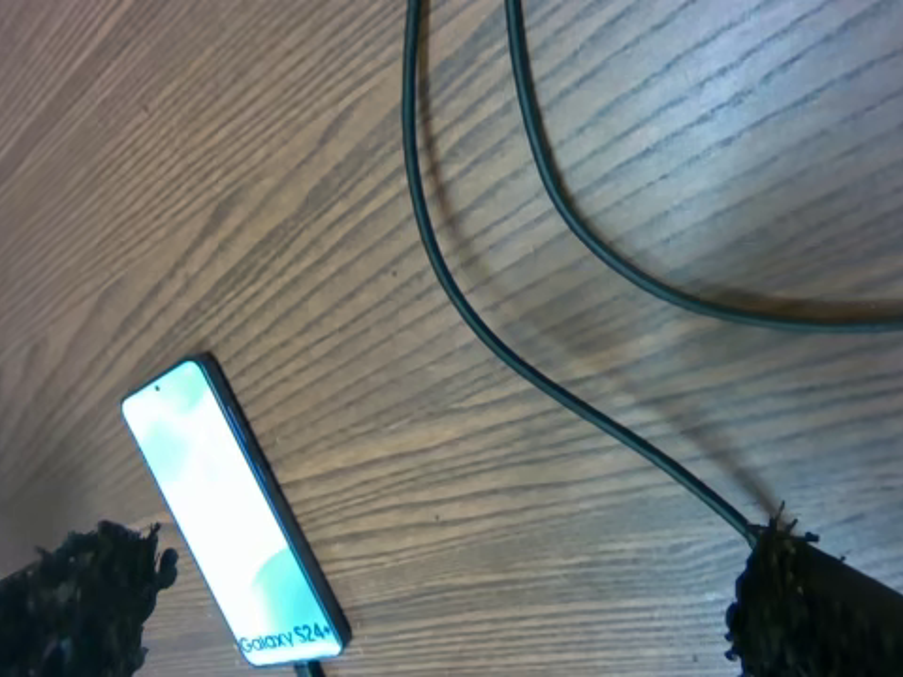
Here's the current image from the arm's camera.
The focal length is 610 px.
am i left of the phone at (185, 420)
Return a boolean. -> false
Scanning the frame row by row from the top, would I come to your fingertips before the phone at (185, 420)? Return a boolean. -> False.
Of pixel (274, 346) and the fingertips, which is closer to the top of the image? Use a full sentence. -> Pixel (274, 346) is closer to the top edge than the fingertips.
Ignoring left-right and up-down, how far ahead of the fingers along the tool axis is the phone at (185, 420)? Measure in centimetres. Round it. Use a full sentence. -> In the gripper's forward direction, the gap from the tips to the phone at (185, 420) measures 18 centimetres.
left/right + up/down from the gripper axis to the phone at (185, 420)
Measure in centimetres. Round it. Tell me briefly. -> You'd move 13 centimetres left and 9 centimetres down.
